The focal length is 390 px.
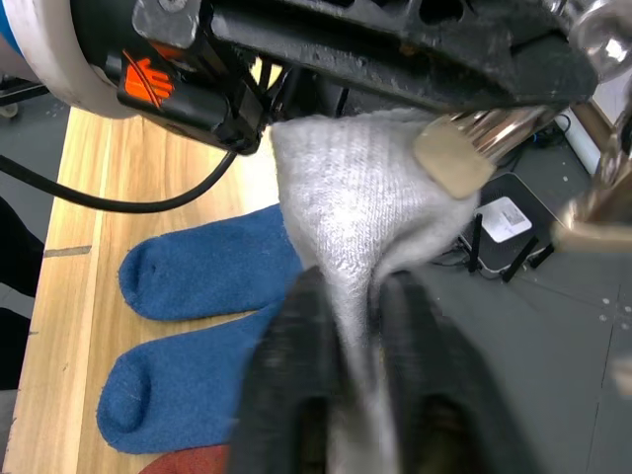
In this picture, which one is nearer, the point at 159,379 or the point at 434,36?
the point at 434,36

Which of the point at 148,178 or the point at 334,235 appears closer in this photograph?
the point at 334,235

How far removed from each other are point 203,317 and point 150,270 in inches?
2.30

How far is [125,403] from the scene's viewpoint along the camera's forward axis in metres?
0.245

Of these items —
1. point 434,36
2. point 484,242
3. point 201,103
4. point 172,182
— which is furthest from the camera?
point 484,242

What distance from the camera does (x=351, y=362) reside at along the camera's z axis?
0.080m

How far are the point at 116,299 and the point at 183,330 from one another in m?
0.065

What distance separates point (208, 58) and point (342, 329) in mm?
61

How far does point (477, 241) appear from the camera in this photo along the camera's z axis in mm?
928

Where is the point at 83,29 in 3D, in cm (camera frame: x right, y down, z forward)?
(-5.6, -4.9, 9.1)

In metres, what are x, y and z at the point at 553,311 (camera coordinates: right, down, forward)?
(0.546, 0.180, 0.883)

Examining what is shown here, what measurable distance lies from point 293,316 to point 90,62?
8.5 cm

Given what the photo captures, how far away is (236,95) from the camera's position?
87 mm

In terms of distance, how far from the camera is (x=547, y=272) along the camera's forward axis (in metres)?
0.926

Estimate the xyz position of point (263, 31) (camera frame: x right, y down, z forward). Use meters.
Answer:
(-0.010, -0.038, 0.073)

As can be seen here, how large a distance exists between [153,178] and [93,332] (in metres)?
0.145

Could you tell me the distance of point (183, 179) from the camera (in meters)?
0.356

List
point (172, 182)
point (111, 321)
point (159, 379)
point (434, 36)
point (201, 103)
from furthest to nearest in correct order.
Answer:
point (172, 182), point (111, 321), point (159, 379), point (201, 103), point (434, 36)

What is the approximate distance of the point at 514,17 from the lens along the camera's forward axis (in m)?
0.067

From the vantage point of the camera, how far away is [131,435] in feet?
0.788

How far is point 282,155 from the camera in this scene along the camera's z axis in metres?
0.095

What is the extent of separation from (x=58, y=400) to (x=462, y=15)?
0.332 meters

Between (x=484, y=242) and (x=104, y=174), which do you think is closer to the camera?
(x=104, y=174)
